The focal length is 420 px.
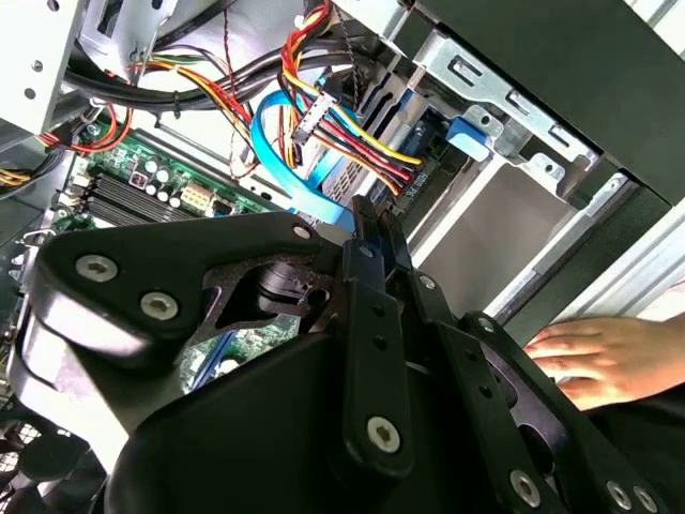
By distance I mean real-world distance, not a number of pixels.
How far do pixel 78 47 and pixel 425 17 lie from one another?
14.6cm

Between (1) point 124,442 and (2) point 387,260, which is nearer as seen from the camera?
(1) point 124,442

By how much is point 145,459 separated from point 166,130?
0.953 ft

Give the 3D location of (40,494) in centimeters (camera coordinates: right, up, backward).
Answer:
(-21.5, -17.1, -29.9)

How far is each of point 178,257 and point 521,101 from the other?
128 mm

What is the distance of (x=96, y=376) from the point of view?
66 mm

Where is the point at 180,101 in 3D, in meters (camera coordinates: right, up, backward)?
(-0.093, 0.089, -0.243)

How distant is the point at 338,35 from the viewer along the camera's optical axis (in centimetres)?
22.4

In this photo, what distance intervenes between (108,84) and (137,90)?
16 millimetres

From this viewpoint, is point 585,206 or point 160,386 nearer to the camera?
point 160,386

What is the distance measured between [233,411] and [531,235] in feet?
0.618

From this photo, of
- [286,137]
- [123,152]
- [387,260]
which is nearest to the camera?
[387,260]

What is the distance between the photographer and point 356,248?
0.120 meters

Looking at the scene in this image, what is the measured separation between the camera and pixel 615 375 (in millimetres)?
402

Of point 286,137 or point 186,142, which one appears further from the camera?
point 186,142

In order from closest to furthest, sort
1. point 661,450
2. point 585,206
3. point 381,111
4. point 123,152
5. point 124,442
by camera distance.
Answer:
point 124,442 < point 585,206 < point 381,111 < point 123,152 < point 661,450

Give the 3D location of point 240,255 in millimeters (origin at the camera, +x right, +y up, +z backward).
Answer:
(-22, 0, -93)

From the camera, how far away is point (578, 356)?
41.0 centimetres

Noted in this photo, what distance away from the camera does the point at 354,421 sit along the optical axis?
6.4cm

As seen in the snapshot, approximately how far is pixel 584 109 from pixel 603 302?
1.124ft

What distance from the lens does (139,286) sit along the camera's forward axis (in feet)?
0.233

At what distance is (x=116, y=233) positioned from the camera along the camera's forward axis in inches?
3.10

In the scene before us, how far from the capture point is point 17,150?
301mm
